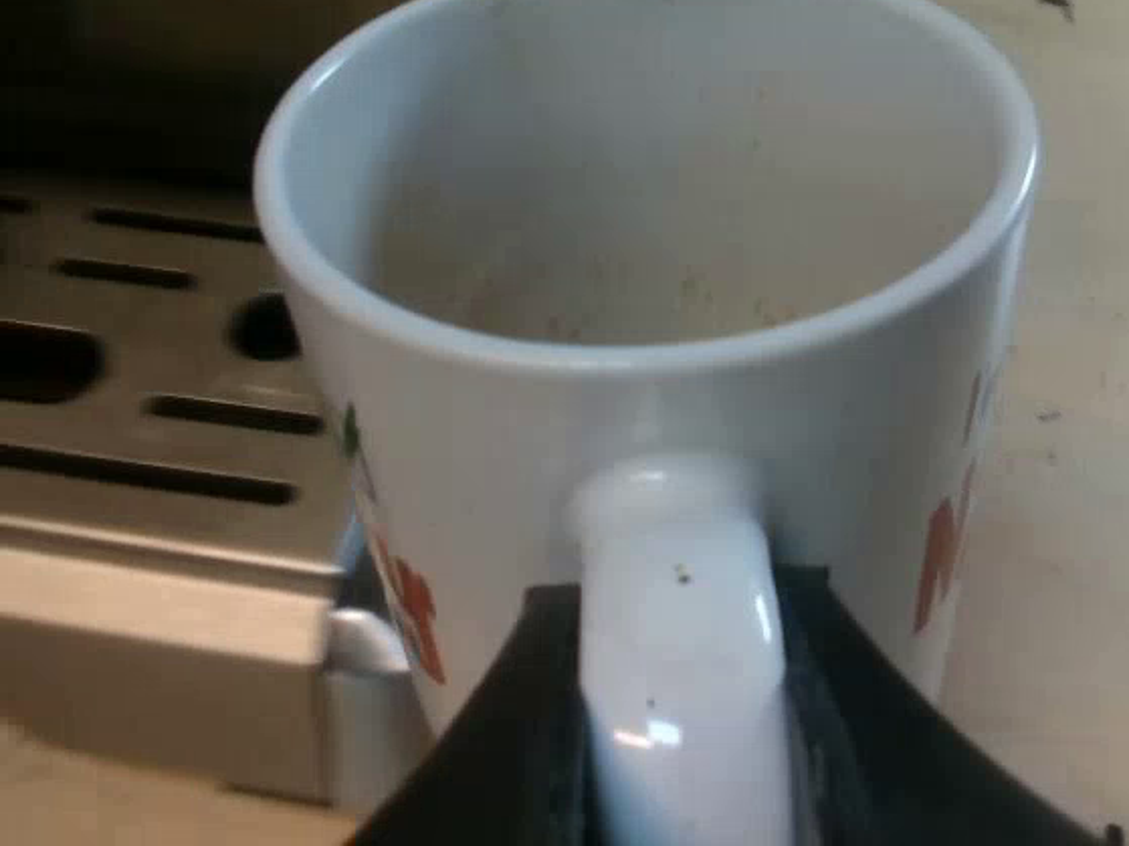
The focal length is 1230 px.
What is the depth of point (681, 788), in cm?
8.6
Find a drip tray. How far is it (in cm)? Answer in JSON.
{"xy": [194, 624], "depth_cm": 20.5}
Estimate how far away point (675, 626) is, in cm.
9.4
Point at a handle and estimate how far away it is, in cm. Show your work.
Location: (679, 622)
Edges: (581, 658), (782, 647)
Apparent size = √((782 − 581)² + (658 − 647)²) = 201 px
True size ≈ 1.5 cm
Distance = focal length × true size / apparent size = 1230 × 1.5 / 201 = 9.2 cm
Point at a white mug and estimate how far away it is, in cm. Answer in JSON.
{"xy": [643, 235], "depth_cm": 18.0}
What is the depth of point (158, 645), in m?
0.20
